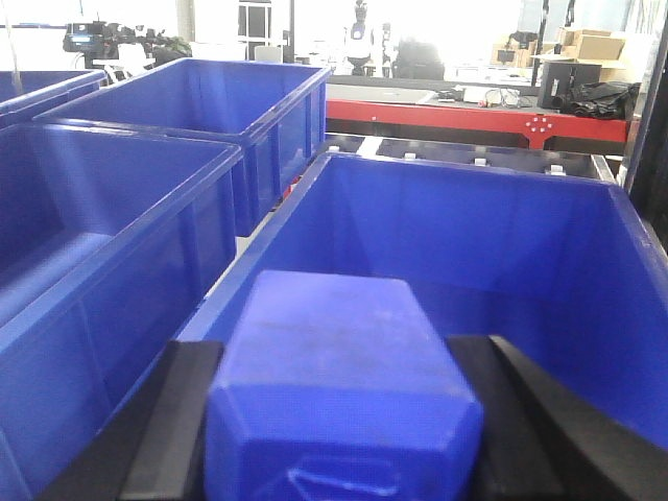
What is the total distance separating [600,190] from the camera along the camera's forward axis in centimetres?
57.2

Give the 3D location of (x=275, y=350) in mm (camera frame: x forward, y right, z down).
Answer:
(85, -10, 19)

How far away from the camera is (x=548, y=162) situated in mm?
1003

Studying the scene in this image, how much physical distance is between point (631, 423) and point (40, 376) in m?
0.449

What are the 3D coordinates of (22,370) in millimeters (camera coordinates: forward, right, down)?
(355, -213, 93)

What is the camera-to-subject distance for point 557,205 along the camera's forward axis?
592 millimetres

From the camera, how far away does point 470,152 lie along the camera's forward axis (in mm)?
1058

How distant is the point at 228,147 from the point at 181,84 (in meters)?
0.517

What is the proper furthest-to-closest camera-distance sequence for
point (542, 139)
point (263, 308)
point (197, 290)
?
point (542, 139), point (197, 290), point (263, 308)

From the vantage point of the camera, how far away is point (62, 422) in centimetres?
40.0

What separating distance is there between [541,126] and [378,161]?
1.821 m

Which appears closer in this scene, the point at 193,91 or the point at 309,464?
the point at 309,464

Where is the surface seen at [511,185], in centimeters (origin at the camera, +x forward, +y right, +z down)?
(59.7, 20.2, -5.5)

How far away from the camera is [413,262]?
671 mm

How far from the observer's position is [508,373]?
0.311ft

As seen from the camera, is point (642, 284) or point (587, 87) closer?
point (642, 284)

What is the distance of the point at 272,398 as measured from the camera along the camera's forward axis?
73 millimetres

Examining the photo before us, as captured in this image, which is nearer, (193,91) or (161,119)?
(161,119)

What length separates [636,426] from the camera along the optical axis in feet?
1.340

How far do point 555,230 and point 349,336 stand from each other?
1.879 feet

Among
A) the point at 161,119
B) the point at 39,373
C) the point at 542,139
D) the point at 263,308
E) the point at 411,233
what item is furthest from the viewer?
the point at 542,139

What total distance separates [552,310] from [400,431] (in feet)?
2.030

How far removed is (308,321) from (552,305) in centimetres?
60.9
